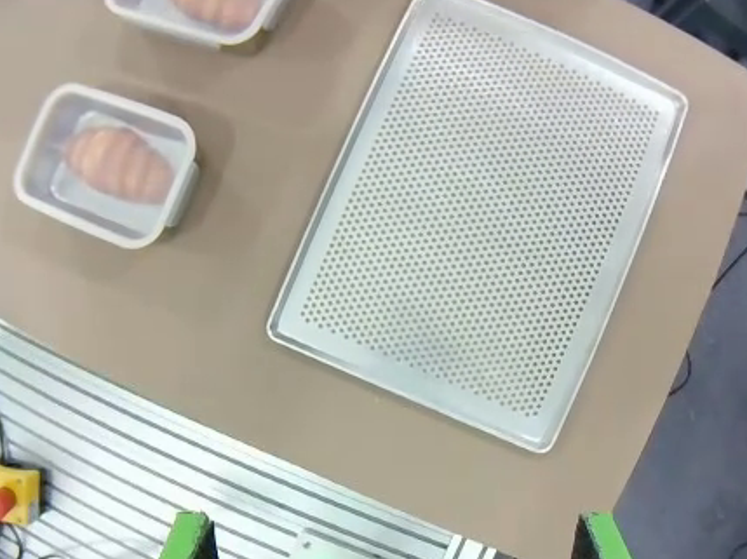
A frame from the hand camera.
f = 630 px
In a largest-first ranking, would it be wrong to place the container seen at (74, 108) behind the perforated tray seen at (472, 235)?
no
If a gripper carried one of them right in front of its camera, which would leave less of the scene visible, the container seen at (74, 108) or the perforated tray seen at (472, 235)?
the perforated tray
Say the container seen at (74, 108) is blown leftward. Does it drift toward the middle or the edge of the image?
the edge
